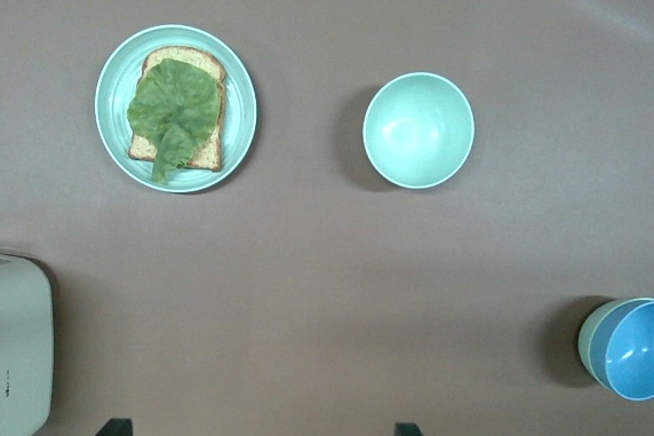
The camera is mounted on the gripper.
Operator: Quick check: width of the green bowl at (419, 119)? Round it. Spell it out.
Robot: thirteen centimetres
Operator: distance from camera to the blue bowl at (620, 346)? Round it. Spell it out.
Robot: fifty-nine centimetres
Operator: Work out how far the green bowl at (419, 119) is from the camera's viewpoint. Round it. Spell it out.
Robot: fifty-seven centimetres
